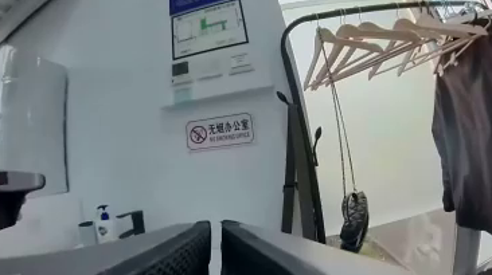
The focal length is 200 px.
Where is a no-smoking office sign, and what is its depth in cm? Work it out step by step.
Pixel: (225, 130)
Edges: (185, 137), (253, 127)
Apparent size = √((253 - 185)² + (137 - 127)²) = 69 px
True size ≈ 25.4 cm
Depth = focal length × true size / apparent size = 200 × 25.4 / 69 = 73.6 cm
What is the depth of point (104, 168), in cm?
83.1
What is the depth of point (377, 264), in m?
0.053
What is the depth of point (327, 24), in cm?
63.2
